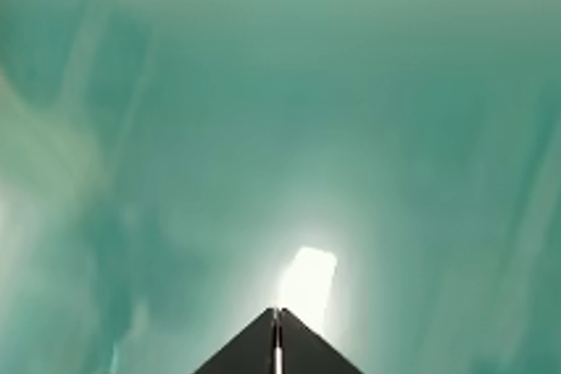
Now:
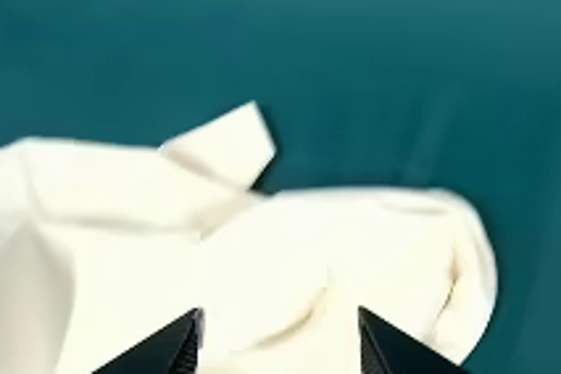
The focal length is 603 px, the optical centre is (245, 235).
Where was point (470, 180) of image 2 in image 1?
out of view
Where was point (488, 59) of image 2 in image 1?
out of view
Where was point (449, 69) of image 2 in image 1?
out of view
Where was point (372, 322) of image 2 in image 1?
on the gripper
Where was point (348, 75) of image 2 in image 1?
out of view
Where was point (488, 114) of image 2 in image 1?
out of view
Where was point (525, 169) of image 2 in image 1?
out of view
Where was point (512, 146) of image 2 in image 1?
out of view
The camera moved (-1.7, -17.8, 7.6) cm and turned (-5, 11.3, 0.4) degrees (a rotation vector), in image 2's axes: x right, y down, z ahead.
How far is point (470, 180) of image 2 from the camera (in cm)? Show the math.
Match in image 1: out of view, so can't triangulate
Estimated depth ≈ 34.3 cm
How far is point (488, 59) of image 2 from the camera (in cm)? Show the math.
Match in image 1: out of view, so can't triangulate
Estimated depth ≈ 34.9 cm
